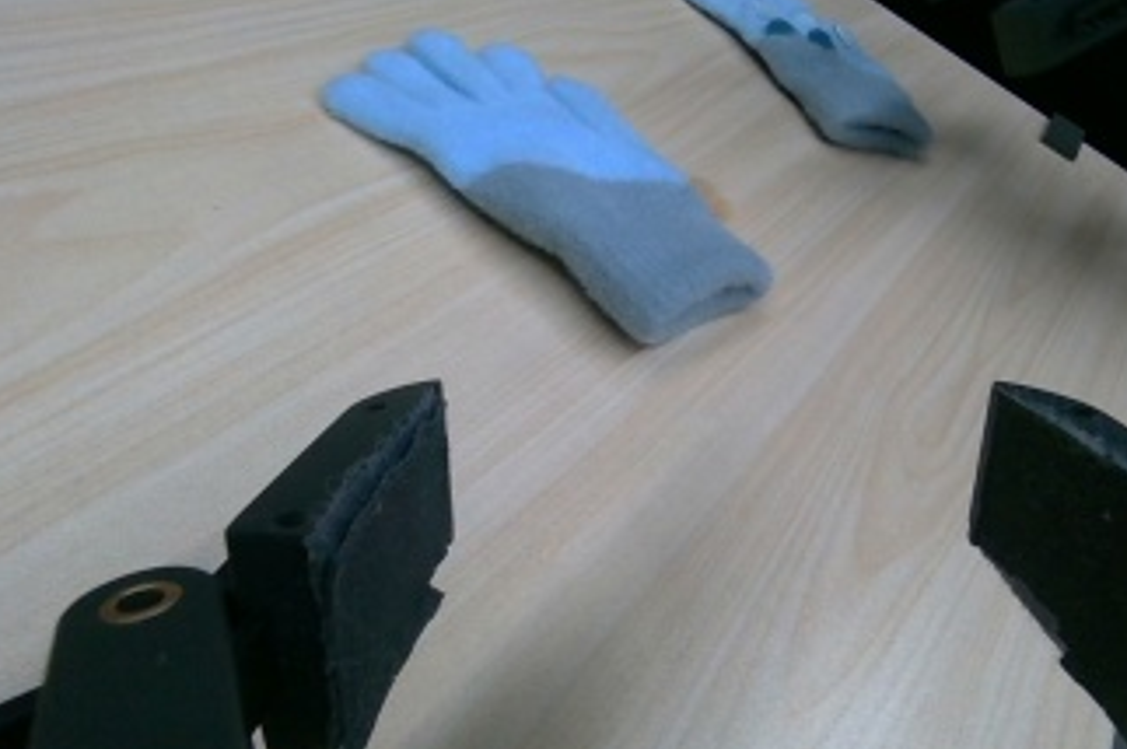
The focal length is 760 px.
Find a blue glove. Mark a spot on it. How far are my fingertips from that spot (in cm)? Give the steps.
Where the fingertips would meet: at (712, 432), depth ≈ 11.4 cm
Blue glove: at (516, 131), depth ≈ 22.0 cm
Ahead = object depth - fingertip depth = 22.0 - 11.4 = 10.6 cm
Right of the fingertips ≈ -4.8 cm
Down from the fingertips ≈ -8.0 cm
Straight-line distance = sqrt(ahead^2 + right^2 + down^2) = sqrt(10.6^2 + (-4.8)^2 + (-8.0)^2) = 14.1 cm
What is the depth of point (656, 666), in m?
0.147
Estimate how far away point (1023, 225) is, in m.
0.325
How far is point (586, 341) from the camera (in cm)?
19.4
